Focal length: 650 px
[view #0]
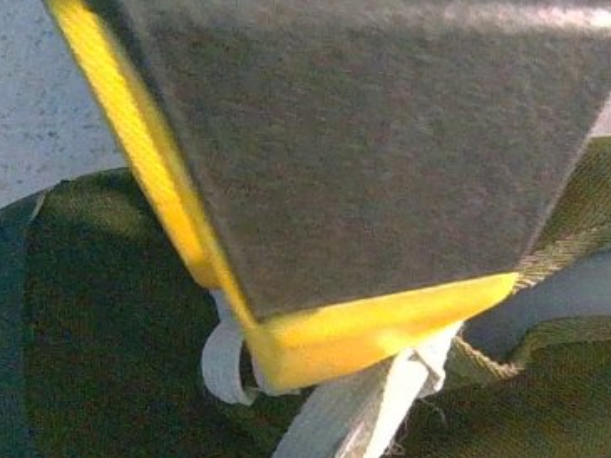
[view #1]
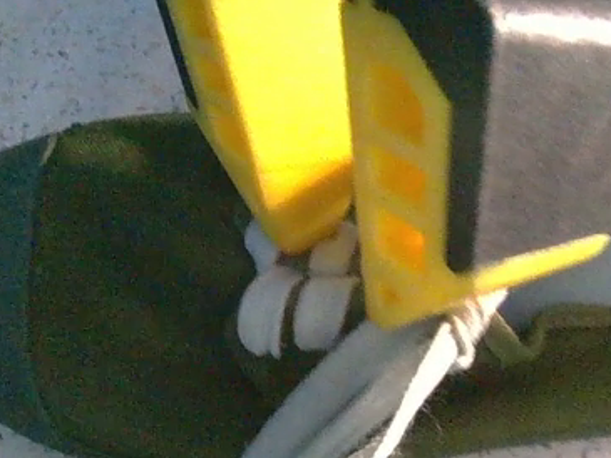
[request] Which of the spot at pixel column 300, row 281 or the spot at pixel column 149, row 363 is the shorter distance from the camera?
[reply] spot at pixel column 300, row 281
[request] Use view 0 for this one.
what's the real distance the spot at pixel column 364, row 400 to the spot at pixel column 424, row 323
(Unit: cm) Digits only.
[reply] 2.8
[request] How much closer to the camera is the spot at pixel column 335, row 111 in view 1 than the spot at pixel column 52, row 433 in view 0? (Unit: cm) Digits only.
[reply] 2.8
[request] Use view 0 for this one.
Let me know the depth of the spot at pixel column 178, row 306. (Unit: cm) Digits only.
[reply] 16.5
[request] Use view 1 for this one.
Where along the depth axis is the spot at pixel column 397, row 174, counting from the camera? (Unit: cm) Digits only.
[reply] 9.3
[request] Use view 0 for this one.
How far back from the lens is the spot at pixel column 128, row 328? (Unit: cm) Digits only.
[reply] 16.7
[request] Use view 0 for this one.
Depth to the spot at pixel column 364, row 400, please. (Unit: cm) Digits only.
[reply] 10.5
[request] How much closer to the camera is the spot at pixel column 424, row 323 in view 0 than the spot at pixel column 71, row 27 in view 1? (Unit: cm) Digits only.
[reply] 16.6
